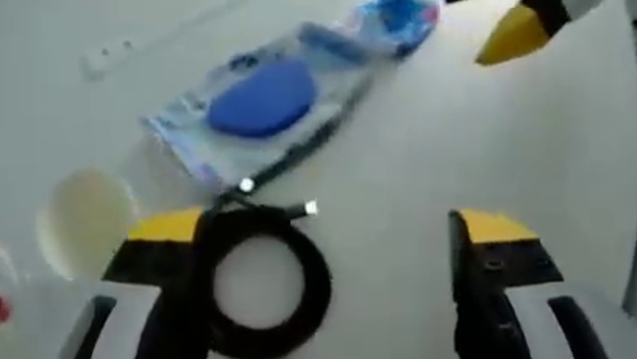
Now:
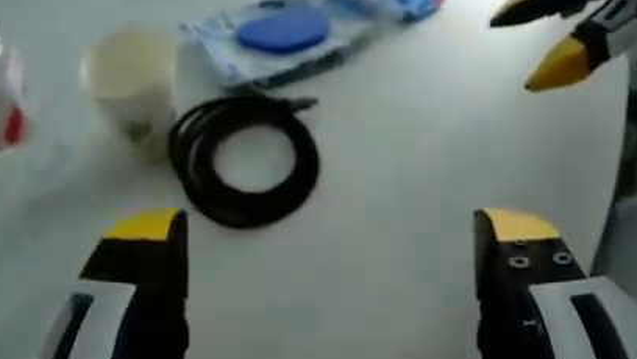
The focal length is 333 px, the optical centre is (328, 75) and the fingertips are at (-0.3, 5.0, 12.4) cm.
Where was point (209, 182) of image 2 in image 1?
[215, 318]
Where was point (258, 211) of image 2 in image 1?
[271, 344]
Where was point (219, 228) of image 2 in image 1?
out of view
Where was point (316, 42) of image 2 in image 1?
[301, 114]
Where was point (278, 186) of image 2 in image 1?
[290, 317]
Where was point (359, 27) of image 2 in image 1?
[349, 81]
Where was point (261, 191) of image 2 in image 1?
[273, 326]
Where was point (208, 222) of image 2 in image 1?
[221, 356]
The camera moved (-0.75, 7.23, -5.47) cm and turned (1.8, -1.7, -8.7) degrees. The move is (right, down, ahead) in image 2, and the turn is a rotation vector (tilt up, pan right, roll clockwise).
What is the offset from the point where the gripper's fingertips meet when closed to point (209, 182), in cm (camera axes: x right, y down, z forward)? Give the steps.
In image 1: (215, 318)
Lens distortion: too large to triangulate
Estimated depth: about 20.9 cm
Right of the camera: about -8.2 cm
Down from the camera: about 7.3 cm
From the fingertips = (right, down, depth) - fingertips = (-8.2, 7.3, 20.9) - (-0.3, 5.0, 12.4) = (-7.9, 2.3, 8.5) cm
Would the fingertips close on that exact spot? no
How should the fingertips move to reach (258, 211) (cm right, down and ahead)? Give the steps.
In image 1: (271, 344)
Lens distortion: too large to triangulate
Estimated depth: about 20.0 cm
Right of the camera: about -4.6 cm
Down from the camera: about 8.9 cm
From the fingertips = (right, down, depth) - fingertips = (-4.6, 8.9, 20.0) - (-0.3, 5.0, 12.4) = (-4.3, 3.9, 7.6) cm
Would the fingertips close on that exact spot? no
